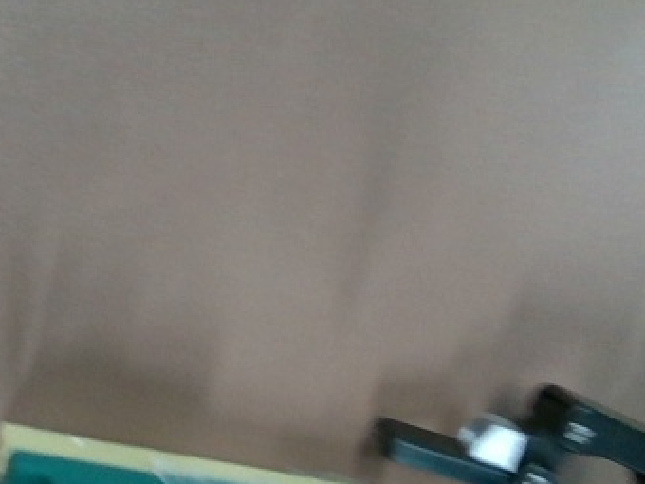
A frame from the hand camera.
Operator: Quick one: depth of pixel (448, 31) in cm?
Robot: 22 cm
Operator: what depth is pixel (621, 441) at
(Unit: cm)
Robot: 21 cm
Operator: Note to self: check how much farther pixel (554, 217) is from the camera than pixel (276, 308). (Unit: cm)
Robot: 4 cm
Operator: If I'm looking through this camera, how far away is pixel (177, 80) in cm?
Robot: 19 cm
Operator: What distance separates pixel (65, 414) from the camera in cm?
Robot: 19 cm
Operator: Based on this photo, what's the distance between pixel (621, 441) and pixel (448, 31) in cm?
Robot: 13 cm
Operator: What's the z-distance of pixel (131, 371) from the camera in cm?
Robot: 19 cm
